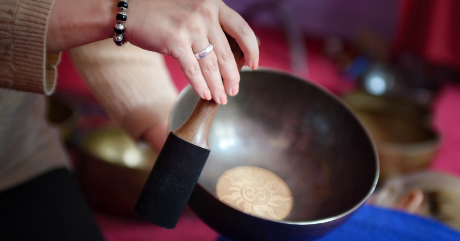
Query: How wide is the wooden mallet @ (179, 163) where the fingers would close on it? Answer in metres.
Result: 0.040 m
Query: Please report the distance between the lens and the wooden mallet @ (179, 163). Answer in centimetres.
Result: 42.0 cm
